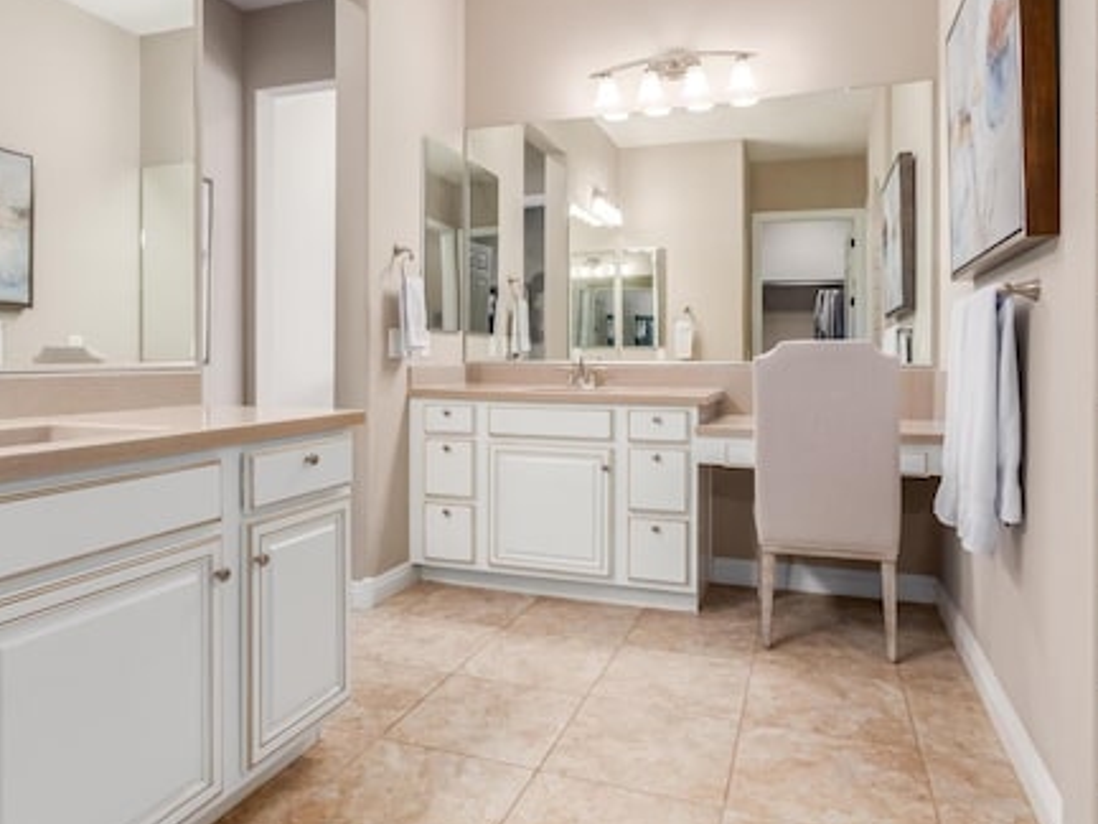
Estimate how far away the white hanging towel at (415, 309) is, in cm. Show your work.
Edges: (412, 262), (417, 357)
Real size ≈ 37.7 cm
Apparent size = √((417 − 412)² + (357 − 262)²) = 95 px
Focal length ≈ 790 px
Depth = focal length × real size ÷ apparent size = 790 × 37.7 ÷ 95 = 313.5 cm
